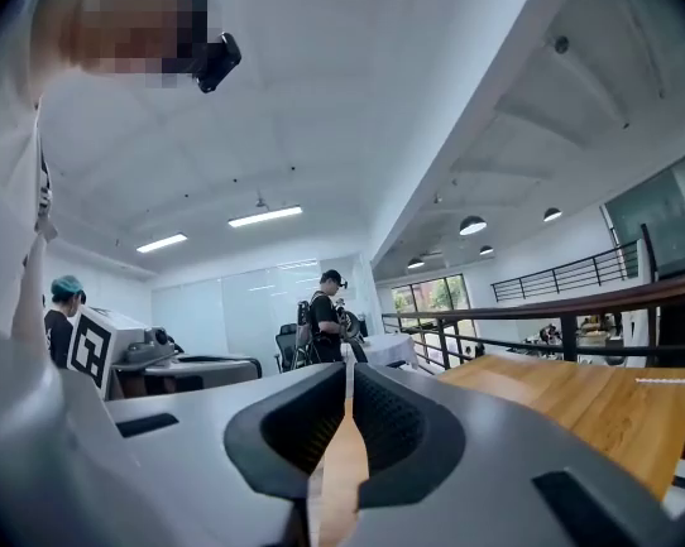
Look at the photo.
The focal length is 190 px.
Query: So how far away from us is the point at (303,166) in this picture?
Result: Approx. 3.15 metres.
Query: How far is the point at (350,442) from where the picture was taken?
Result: Approx. 0.52 metres.
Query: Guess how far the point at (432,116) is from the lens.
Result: Approx. 1.10 metres.
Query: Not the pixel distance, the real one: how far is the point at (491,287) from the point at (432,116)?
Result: Approx. 8.26 metres.
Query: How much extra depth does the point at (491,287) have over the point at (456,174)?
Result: Approx. 3.24 metres.
